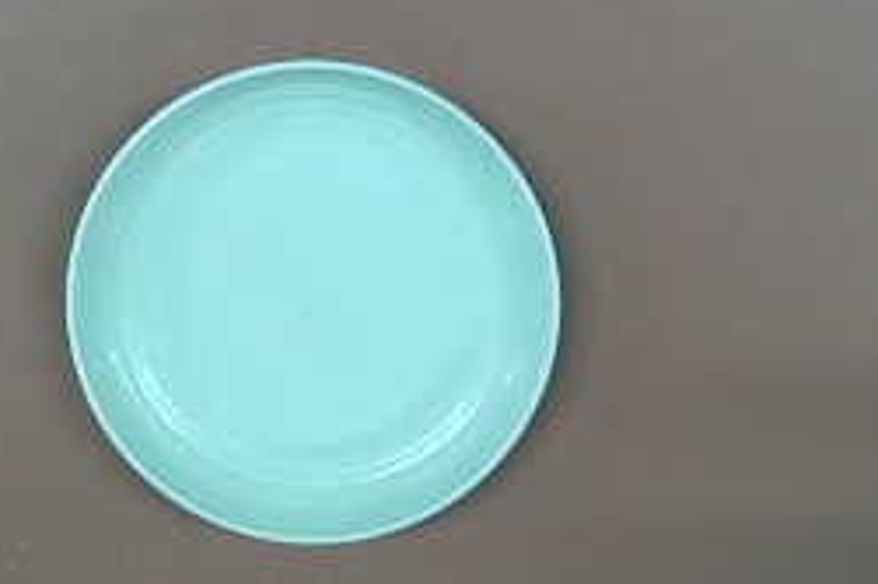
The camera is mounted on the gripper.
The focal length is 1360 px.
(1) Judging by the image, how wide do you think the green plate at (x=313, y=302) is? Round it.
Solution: ~8 in
